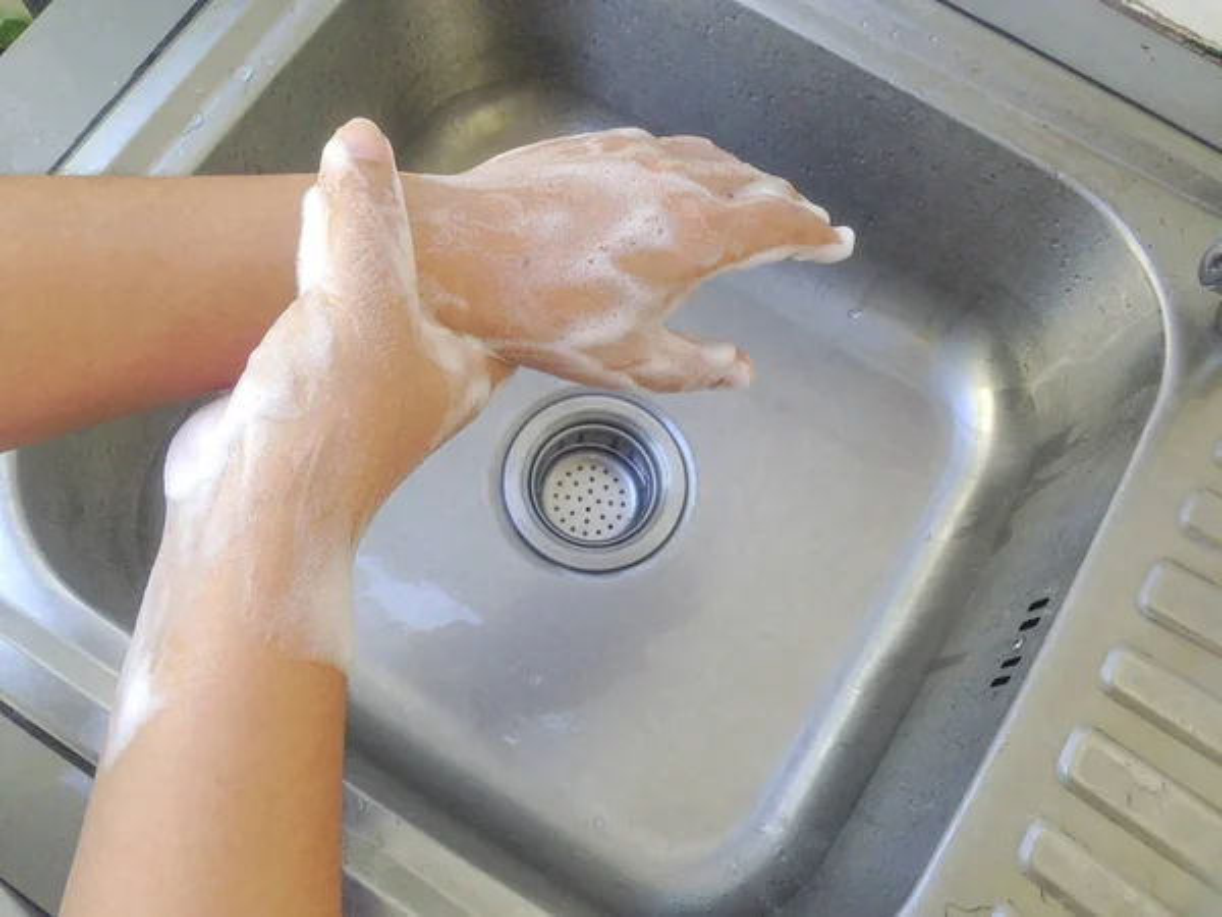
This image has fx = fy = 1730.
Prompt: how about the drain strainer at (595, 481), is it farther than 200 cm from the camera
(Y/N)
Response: N

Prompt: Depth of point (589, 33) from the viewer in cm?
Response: Approx. 104.7 cm

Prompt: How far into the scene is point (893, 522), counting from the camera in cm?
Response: Approx. 103.0 cm

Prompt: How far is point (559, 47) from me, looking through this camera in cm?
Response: Approx. 106.5 cm

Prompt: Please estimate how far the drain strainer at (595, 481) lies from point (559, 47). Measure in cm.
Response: Approx. 26.9 cm

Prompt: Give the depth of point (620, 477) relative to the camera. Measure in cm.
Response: Approx. 105.5 cm

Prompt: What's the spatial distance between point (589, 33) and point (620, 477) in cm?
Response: Approx. 27.0 cm

